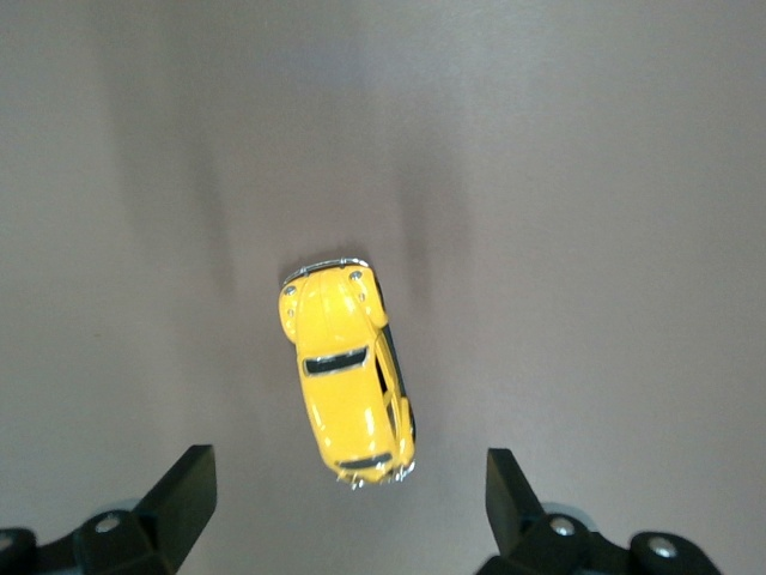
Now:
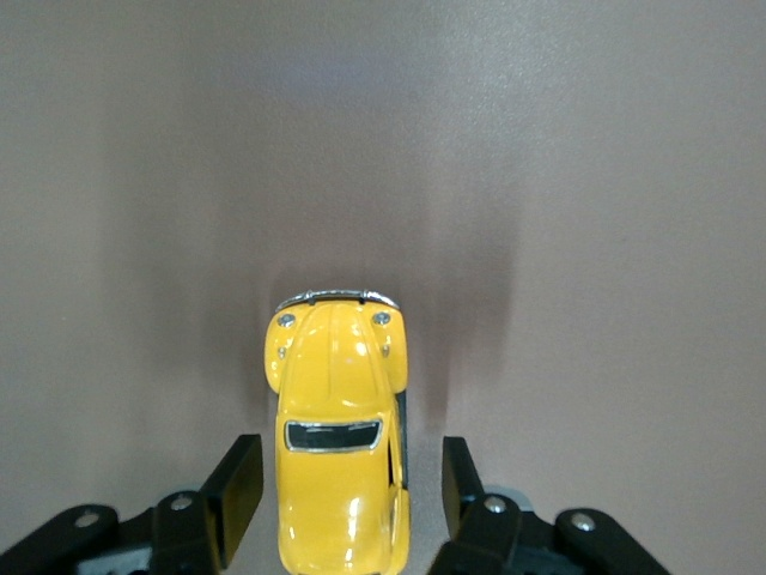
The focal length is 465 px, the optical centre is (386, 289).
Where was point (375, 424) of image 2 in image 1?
[363, 349]
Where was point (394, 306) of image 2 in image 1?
[364, 264]
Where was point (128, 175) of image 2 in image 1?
[161, 212]
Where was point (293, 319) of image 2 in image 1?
[295, 288]
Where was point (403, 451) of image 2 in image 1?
[395, 368]
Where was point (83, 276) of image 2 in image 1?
[146, 289]
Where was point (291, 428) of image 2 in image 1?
[307, 363]
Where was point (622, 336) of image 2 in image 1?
[541, 252]
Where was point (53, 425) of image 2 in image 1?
[150, 397]
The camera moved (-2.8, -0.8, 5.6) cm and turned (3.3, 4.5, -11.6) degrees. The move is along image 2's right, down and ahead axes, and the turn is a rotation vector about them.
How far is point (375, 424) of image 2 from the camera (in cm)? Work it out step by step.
In image 1: (363, 349)
Lens distortion: small
Without the rotation = (363, 349) rotated by (-3.3, -4.5, 11.6) degrees = (311, 367)
Shift in x = 311 - 375 = -64 px
Pixels from centre = 311 - 386 = -75 px
Depth = (focal length * move right - pixels from centre * move ahead) / shift = (465 * (-2.8) - (-75) * 5.6) / (-64) = (-1302 - (-420)) / (-64) = -882 / (-64) = 13.8 cm
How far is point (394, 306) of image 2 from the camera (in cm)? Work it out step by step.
In image 1: (364, 264)
Lens distortion: small
Without the rotation = (364, 264) rotated by (-3.3, -4.5, 11.6) degrees = (330, 283)
Shift in x = 330 - 394 = -64 px
Pixels from centre = 330 - 386 = -56 px
Depth = (focal length * move right - pixels from centre * move ahead) / shift = (465 * (-2.8) - (-56) * 5.6) / (-64) = (-1302 - (-313.6)) / (-64) = -988.4 / (-64) = 15.4 cm
